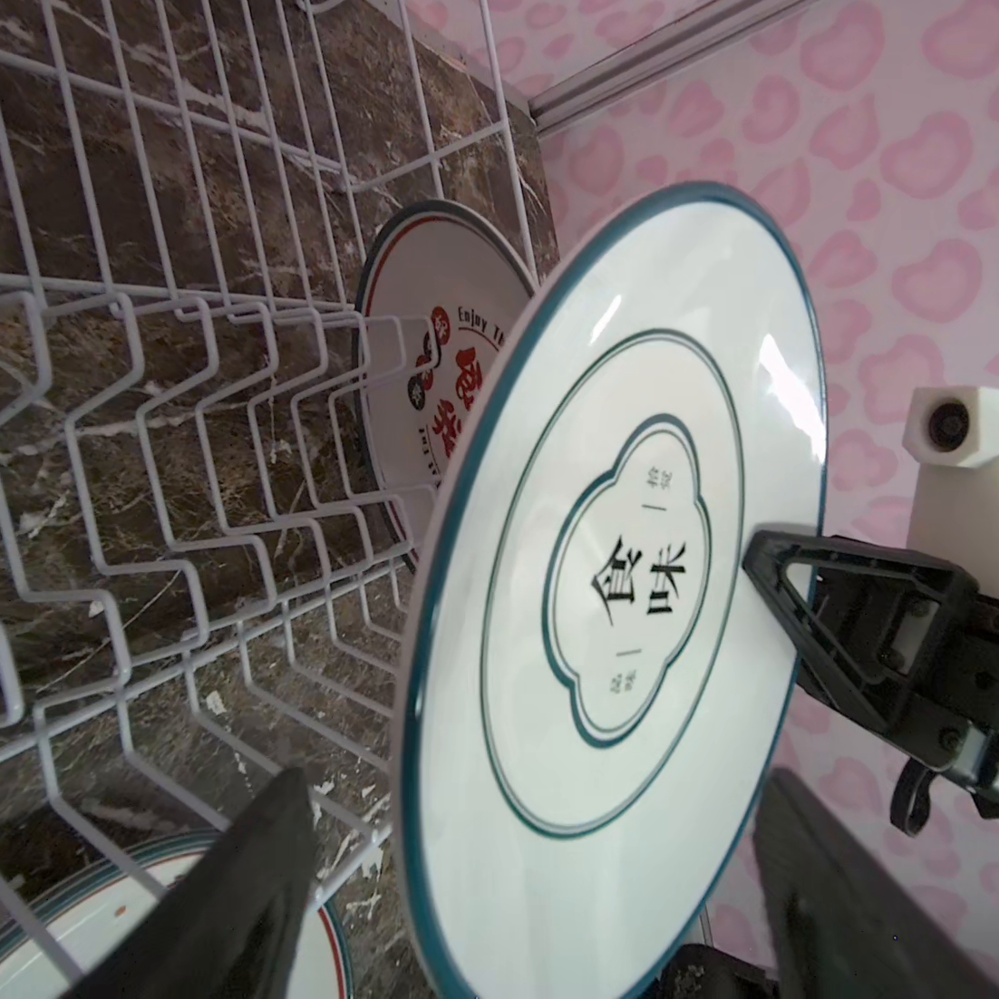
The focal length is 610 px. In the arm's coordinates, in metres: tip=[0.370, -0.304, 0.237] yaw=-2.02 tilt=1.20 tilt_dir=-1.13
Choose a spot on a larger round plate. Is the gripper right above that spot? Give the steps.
Larger round plate: pixel (592, 698)
Going straight down, the gripper lands at: (446, 798)
Gap right in the image ≈ 0.061 m
Gap up in the image ≈ 0.014 m
Image right, in the arm's axes = (cos(yaw), sin(yaw)) = (cos(-2.02), sin(-2.02)) = (-0.434, -0.901)
Image up, in the arm's axes = (-sin(yaw), cos(yaw)) = (0.901, -0.434)
Move = gap right · image right + gap up · image up = 0.061 · (-0.434, -0.901) + 0.014 · (0.901, -0.434) = (-0.014, -0.061) m
New position = tip + move = (0.370, -0.304) + (-0.014, -0.061) = (0.356, -0.365) m
Length of the move = √((-0.014)² + (-0.061)²) = 0.063 m
Lined up (within 0.02 m)? 0.063 ≥ 0.02, so no
